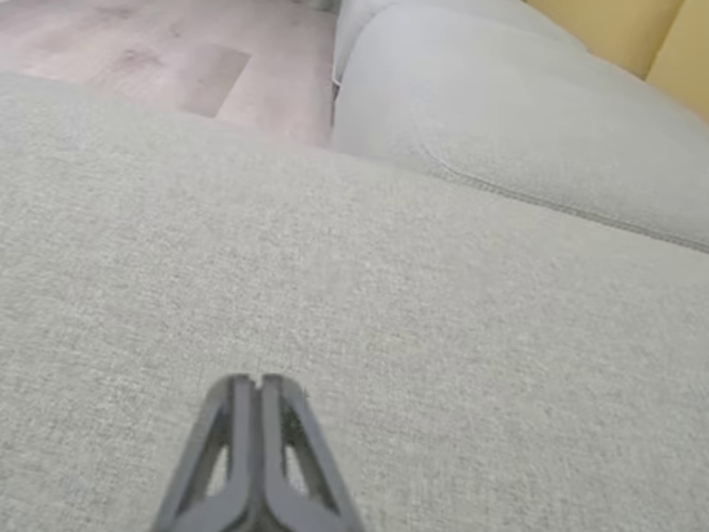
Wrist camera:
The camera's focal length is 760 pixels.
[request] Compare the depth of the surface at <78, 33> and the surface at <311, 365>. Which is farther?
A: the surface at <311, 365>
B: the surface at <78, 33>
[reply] B
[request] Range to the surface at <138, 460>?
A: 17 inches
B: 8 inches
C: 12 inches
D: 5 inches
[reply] B
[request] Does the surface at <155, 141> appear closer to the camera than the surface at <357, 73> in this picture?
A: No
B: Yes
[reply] B
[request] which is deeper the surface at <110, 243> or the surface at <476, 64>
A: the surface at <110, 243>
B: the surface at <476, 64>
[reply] B
